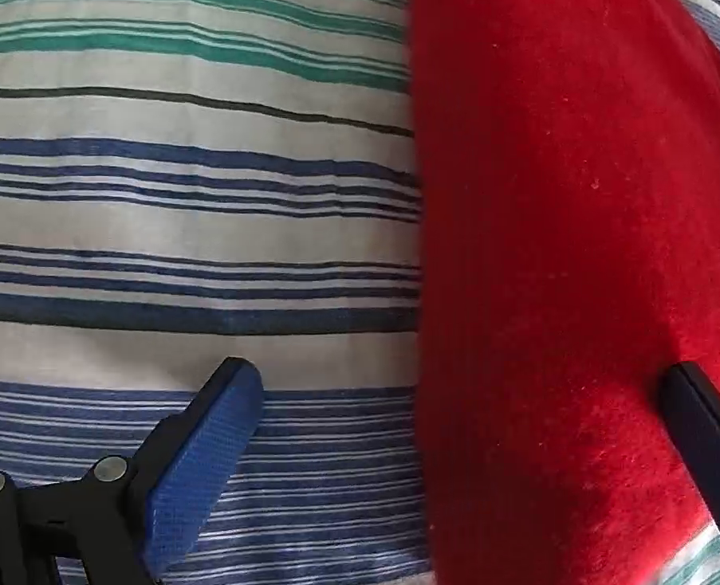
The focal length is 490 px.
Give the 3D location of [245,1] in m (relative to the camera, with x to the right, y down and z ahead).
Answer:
(-0.037, -0.081, 0.122)

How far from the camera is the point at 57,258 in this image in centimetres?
9.8

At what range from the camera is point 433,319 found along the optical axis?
11.0cm

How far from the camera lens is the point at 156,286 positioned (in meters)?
0.10

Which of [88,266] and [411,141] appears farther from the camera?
[411,141]

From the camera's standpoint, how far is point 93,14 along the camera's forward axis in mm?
106

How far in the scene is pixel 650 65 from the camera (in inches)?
4.76

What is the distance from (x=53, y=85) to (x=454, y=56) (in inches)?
4.17

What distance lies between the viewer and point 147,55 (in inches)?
4.36

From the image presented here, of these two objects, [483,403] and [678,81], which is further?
[678,81]

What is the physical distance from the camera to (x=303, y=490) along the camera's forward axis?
10.7cm

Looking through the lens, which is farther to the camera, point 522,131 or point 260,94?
point 260,94

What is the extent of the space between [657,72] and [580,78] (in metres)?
0.05

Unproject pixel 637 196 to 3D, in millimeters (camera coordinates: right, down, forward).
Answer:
(65, -22, 100)

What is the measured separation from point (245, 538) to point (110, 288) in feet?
0.20

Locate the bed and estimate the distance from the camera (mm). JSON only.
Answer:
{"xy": [108, 193], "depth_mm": 104}

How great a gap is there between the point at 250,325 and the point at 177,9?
89 millimetres

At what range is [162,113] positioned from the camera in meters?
0.11
